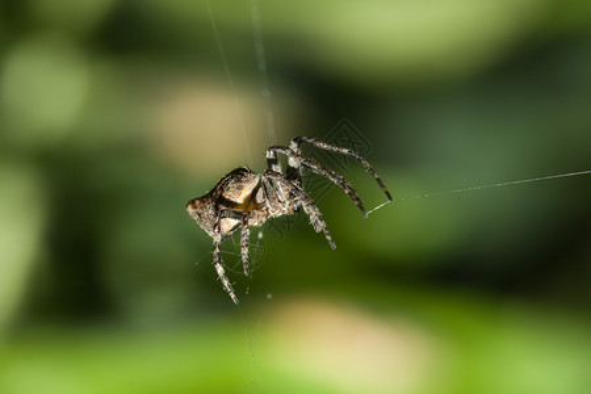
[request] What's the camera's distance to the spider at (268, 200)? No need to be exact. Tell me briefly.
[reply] The spider at (268, 200) sits 6 centimetres from the camera.
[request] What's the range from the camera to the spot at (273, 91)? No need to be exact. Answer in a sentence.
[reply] The spot at (273, 91) appears at a camera distance of 7 centimetres.
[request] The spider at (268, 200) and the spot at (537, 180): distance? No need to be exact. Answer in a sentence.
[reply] The distance separating the spider at (268, 200) and the spot at (537, 180) is roughly 2 centimetres.
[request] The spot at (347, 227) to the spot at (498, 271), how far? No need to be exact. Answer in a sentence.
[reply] Measured in 3D, the distance from the spot at (347, 227) to the spot at (498, 271) is 1 centimetre.
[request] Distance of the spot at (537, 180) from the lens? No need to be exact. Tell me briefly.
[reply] The camera depth at the spot at (537, 180) is 6 centimetres.
